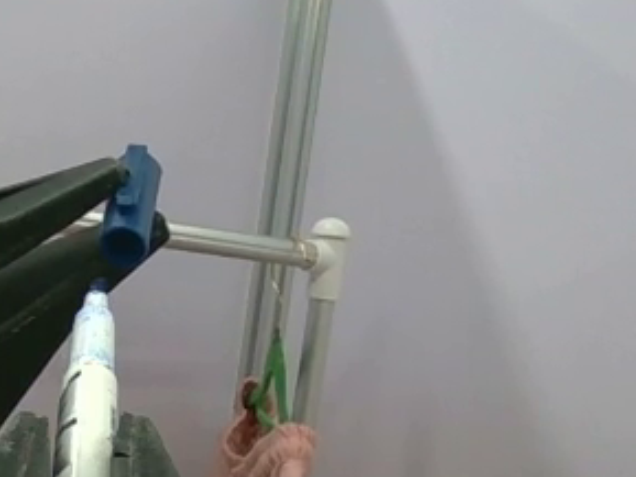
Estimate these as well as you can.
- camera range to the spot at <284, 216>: 0.91 meters
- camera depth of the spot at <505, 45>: 0.82 meters
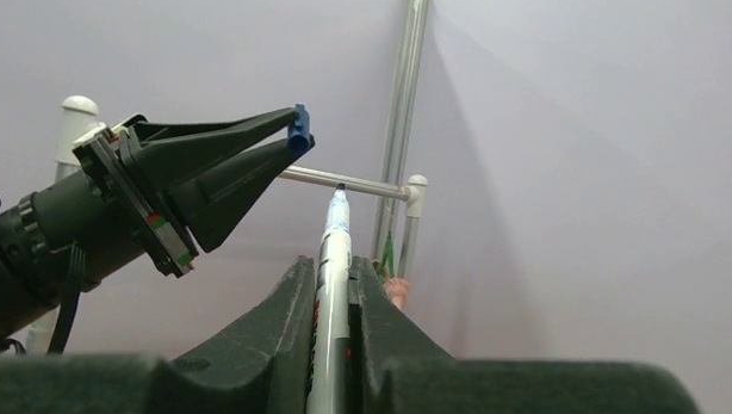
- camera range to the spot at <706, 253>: 0.62 meters
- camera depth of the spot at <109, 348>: 0.69 meters
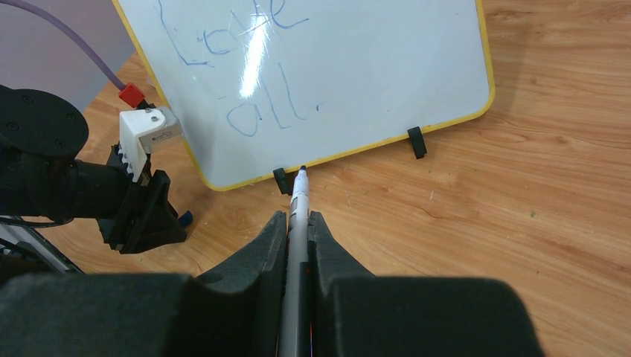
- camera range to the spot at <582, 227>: 0.28 meters
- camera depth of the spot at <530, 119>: 0.34 meters
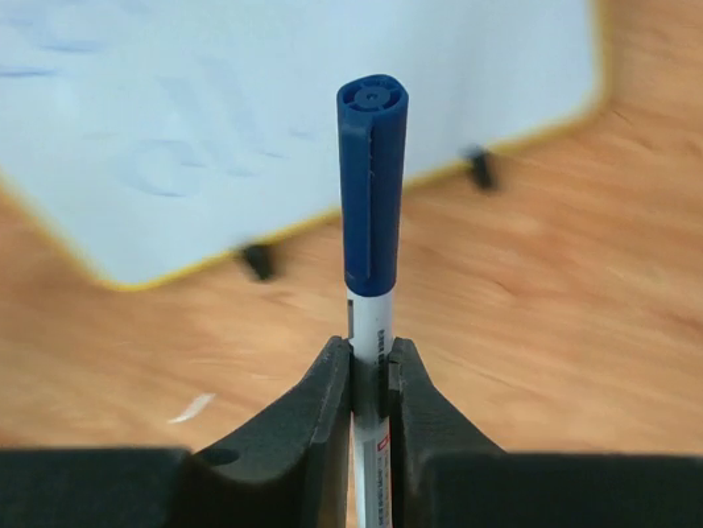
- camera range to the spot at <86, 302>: 0.44 meters
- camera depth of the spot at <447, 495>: 0.03 meters
